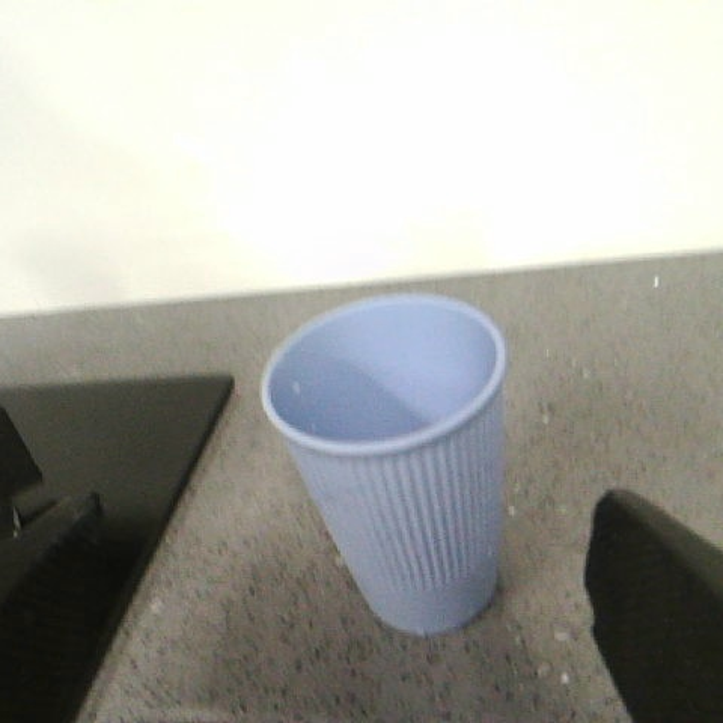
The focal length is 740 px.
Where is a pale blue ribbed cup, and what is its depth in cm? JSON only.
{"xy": [384, 392], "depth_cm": 28.9}
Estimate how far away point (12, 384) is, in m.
0.494
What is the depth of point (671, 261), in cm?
45.5
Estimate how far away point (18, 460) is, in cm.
36.5
